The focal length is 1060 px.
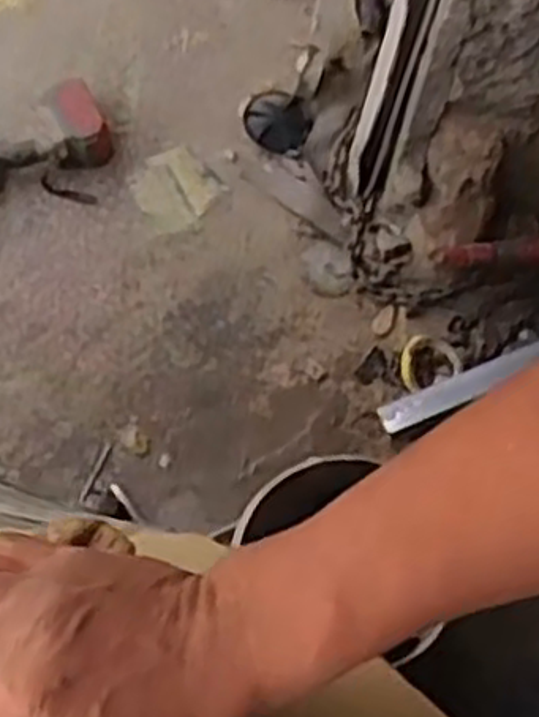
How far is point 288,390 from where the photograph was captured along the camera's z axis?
1.540m

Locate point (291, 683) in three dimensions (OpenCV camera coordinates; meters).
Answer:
(0.009, 0.128, 0.413)

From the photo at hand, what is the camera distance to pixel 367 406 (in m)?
1.530

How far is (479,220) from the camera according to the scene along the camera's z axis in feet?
5.117

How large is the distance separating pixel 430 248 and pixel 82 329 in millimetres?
529

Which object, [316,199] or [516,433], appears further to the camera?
[316,199]

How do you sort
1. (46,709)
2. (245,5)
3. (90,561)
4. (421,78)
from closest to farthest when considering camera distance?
(46,709)
(90,561)
(421,78)
(245,5)

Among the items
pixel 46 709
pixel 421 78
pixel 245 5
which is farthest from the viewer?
pixel 245 5

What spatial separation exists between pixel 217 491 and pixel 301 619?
1.095 metres

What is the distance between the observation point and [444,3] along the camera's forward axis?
1.276 metres

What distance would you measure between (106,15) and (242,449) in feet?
2.541

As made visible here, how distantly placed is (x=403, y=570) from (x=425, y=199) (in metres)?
1.186

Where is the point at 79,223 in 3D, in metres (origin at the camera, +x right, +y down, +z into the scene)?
(-0.285, -0.203, 1.621)

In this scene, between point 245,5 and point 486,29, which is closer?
point 486,29

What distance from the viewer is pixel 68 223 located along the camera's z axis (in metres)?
1.623

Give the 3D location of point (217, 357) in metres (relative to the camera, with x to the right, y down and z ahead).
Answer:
(-0.076, 0.000, 1.562)

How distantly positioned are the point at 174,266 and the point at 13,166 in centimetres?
28.7

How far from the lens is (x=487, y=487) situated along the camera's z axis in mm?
410

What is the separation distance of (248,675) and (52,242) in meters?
1.274

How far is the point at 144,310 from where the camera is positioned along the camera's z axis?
158.1 centimetres

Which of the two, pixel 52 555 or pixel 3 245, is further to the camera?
pixel 3 245

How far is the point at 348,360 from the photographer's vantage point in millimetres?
1574

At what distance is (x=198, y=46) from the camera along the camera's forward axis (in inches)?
70.18
